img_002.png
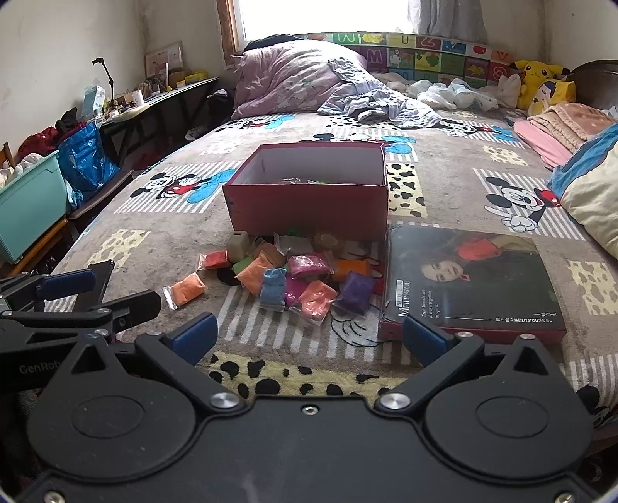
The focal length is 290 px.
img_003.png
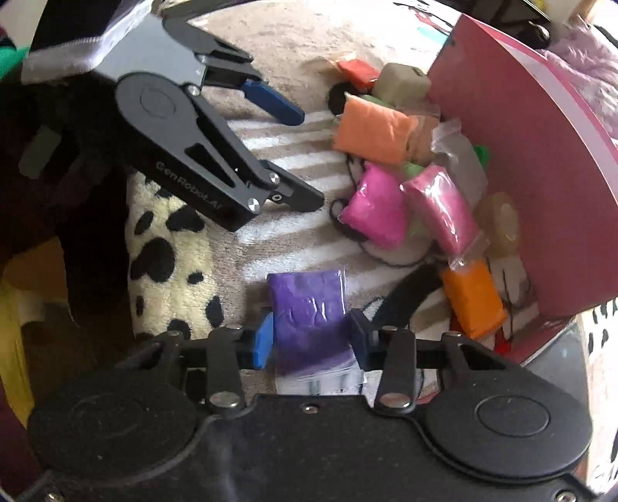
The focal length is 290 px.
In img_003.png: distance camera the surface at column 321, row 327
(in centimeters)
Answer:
About 12.9 cm.
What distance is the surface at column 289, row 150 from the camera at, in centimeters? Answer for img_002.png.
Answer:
Its depth is about 60.3 cm.
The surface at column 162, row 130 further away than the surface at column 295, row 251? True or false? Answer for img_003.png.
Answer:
False.
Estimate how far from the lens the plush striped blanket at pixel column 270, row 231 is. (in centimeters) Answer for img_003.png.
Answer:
17.2 cm.
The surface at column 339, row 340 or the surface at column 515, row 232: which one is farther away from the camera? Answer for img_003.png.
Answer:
The surface at column 515, row 232 is more distant.
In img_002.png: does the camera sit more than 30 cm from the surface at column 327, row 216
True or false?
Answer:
True.
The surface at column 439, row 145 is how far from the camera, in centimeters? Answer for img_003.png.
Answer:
16.7 cm from the camera.
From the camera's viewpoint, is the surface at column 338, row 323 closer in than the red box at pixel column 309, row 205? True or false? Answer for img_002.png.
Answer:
True.
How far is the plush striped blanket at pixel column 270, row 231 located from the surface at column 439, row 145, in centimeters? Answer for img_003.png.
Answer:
That's roughly 12.3 cm.
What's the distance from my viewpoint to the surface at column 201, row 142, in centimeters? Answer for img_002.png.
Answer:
105.4 cm.
